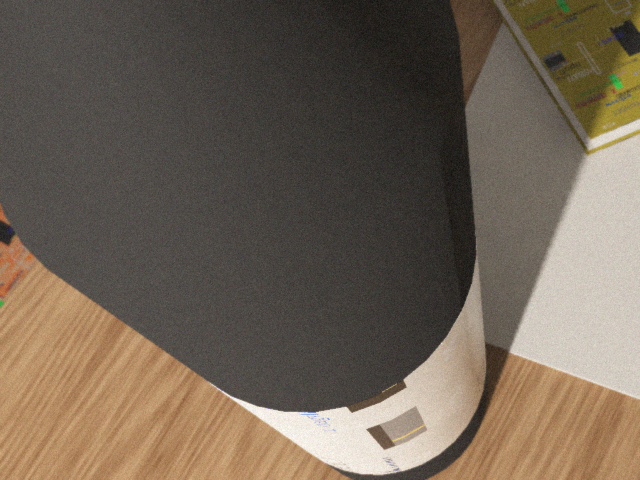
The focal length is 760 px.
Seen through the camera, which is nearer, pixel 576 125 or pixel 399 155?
pixel 399 155

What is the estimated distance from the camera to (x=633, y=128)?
36.4cm

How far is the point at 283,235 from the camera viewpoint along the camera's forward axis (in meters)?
0.112

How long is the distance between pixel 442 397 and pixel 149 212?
5.57 inches

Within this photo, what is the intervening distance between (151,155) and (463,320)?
0.116 metres

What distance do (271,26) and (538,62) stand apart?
1.043ft

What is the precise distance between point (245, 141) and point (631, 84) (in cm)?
30.8

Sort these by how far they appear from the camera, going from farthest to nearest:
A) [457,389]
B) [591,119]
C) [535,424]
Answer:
[591,119] → [535,424] → [457,389]

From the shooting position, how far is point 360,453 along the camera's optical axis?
244 millimetres

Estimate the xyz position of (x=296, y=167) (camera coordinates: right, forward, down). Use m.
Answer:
(-0.003, 0.107, -0.010)

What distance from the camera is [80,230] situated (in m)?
0.115

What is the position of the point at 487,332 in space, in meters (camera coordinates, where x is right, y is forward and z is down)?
(0.075, 0.343, 0.042)

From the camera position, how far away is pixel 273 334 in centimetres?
13.3

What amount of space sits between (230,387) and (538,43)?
0.912 ft

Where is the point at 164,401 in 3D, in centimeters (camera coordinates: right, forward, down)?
(-7.5, 36.7, 7.8)

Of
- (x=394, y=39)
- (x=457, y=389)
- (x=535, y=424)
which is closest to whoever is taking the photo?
(x=394, y=39)

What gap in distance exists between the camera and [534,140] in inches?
14.86

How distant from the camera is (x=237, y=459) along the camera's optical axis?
347mm

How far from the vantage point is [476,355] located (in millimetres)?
243

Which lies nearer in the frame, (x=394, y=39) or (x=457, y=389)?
(x=394, y=39)

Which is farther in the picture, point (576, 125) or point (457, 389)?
point (576, 125)

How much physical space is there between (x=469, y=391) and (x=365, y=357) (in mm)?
109

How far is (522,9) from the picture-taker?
39.2cm
